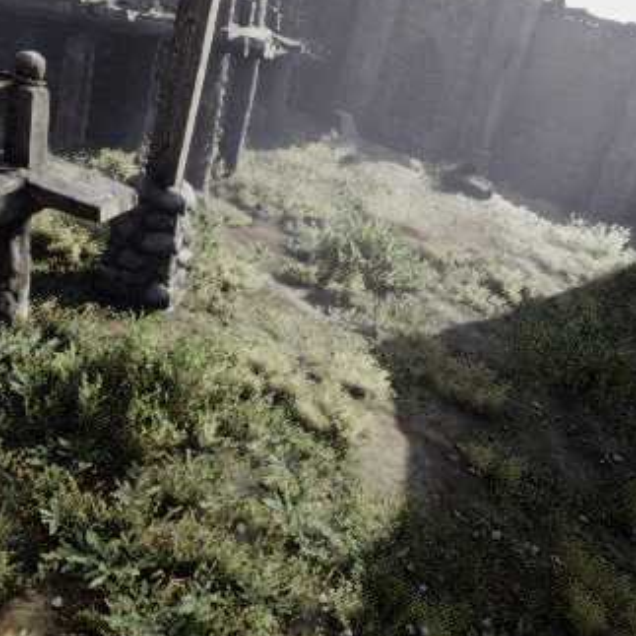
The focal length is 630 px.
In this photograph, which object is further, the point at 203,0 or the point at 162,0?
the point at 162,0

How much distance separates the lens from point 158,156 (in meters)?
5.53

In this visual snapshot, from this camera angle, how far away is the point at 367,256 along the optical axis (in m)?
9.94

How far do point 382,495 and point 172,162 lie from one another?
3.29m

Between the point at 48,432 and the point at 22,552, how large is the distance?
2.56ft

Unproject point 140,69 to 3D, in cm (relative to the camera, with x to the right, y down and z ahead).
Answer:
(-339, -479, 1158)

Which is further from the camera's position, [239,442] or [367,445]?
[367,445]

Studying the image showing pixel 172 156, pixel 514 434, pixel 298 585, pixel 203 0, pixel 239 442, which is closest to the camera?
pixel 298 585

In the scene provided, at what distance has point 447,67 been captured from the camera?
2111 centimetres

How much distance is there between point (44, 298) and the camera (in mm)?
5529

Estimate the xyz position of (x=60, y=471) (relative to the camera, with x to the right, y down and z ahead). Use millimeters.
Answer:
(-1488, 856, 3859)

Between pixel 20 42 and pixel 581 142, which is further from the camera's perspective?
pixel 581 142

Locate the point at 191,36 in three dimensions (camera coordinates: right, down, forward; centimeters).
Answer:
(-107, -241, 510)

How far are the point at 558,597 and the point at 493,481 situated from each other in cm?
137

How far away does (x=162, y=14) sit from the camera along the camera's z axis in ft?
35.2

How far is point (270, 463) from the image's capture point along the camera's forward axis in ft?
14.6

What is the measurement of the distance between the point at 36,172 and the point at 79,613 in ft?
9.41

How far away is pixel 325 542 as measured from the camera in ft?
13.2

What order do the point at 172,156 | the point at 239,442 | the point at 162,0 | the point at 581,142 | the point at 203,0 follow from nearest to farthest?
the point at 239,442, the point at 203,0, the point at 172,156, the point at 162,0, the point at 581,142

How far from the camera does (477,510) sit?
4.98 metres

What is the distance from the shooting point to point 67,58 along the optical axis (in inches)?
377

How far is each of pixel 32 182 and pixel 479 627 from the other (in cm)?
396

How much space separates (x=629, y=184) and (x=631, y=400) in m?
16.5
